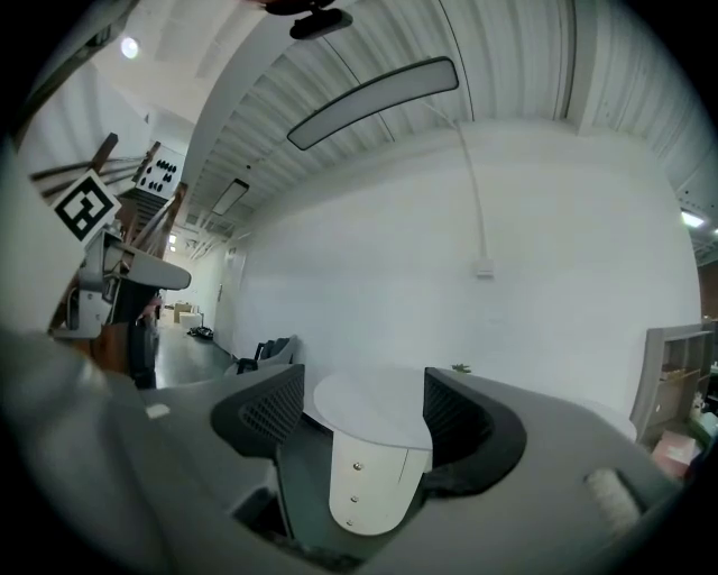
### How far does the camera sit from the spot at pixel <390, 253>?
41.7 in.

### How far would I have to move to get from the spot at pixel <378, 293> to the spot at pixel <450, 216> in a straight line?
25.5 in.

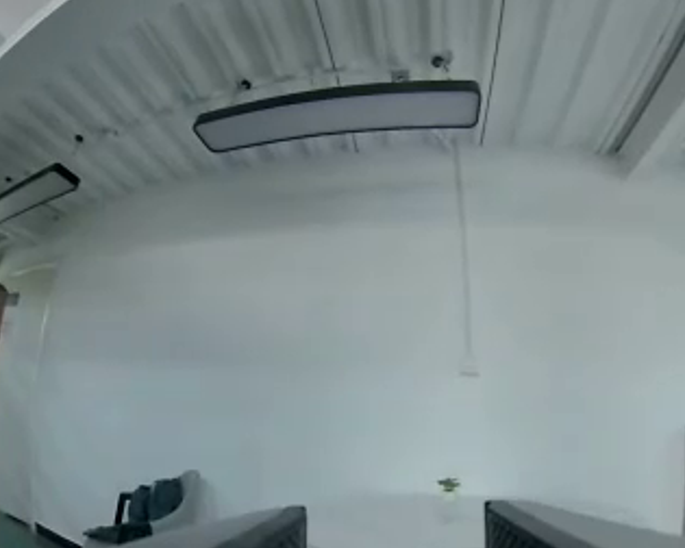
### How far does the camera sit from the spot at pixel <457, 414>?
47.9 in.

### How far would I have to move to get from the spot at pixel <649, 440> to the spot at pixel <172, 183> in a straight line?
122.9 in.

